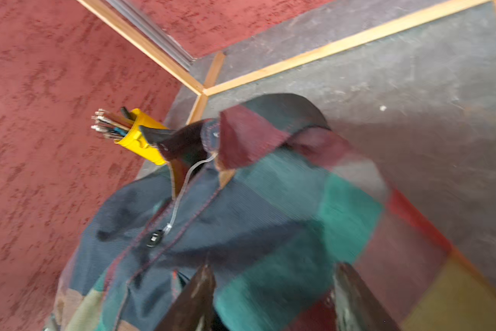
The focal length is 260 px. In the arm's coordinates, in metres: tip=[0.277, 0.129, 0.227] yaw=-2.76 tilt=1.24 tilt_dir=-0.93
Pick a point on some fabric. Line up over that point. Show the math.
Fabric: at (266, 206)
Where the gripper would land: (418, 330)
Offset right in the picture ~ -0.050 m
Offset up in the picture ~ 0.062 m
Picture right, in the arm's axes = (cos(yaw), sin(yaw)) = (cos(-2.76), sin(-2.76)) = (-0.928, -0.372)
Picture up, in the arm's axes = (-sin(yaw), cos(yaw)) = (0.372, -0.928)
Move = offset right * picture right + offset up * picture up = -0.050 * (-0.928, -0.372) + 0.062 * (0.372, -0.928) = (0.069, -0.039) m
New position = tip + move = (0.277, 0.129) + (0.069, -0.039) = (0.346, 0.090) m
Length of the move = sqrt(0.069**2 + (-0.039)**2) = 0.079 m
Lined up before moving (within 0.02 m)? 0.079 >= 0.02, so no
